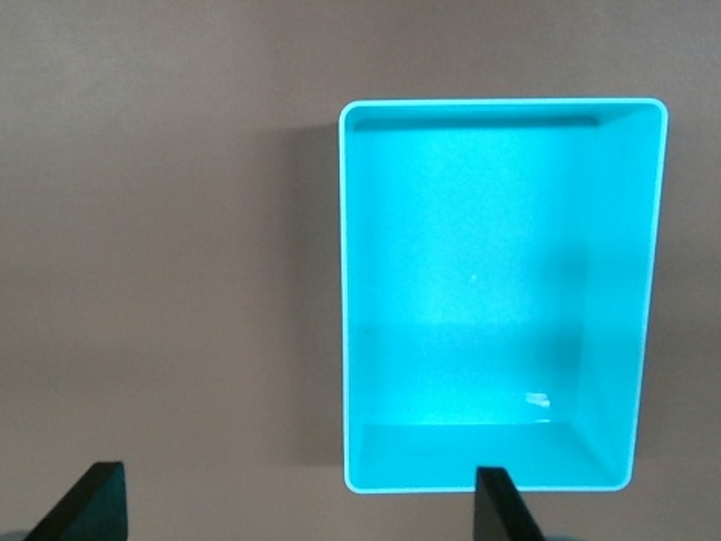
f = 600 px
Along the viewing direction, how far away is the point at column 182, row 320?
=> 0.563 m.
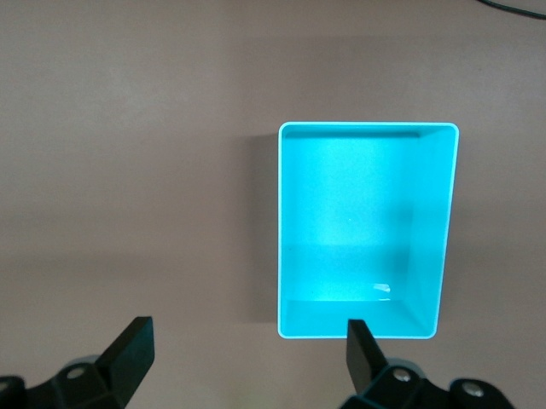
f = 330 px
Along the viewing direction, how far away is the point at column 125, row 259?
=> 0.577 m.
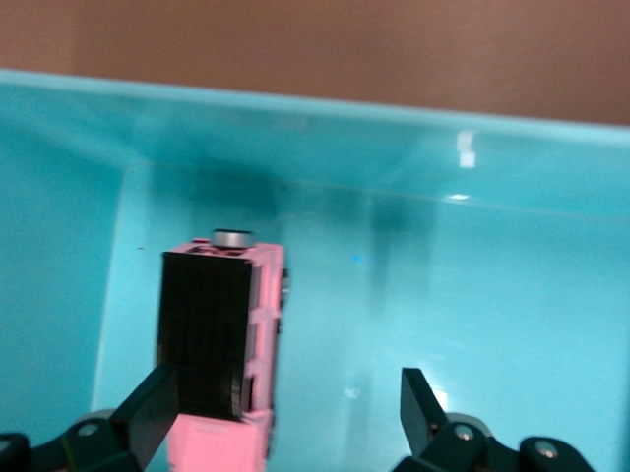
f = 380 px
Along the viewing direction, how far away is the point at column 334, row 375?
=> 0.204 m.
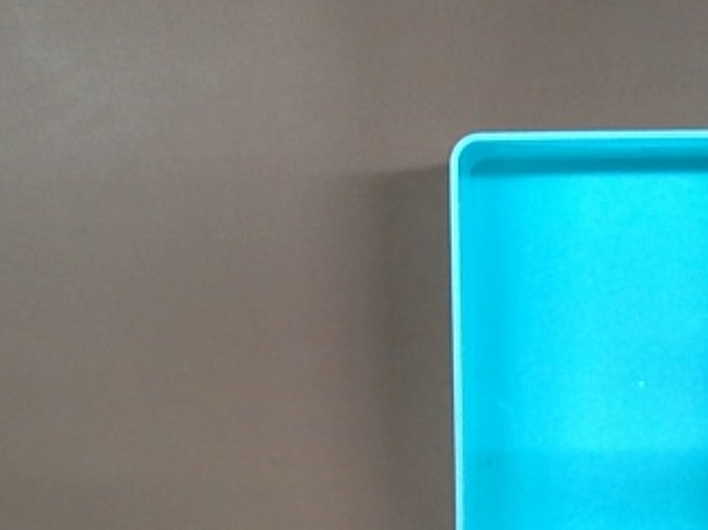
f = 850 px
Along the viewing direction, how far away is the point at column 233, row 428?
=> 0.569 m.
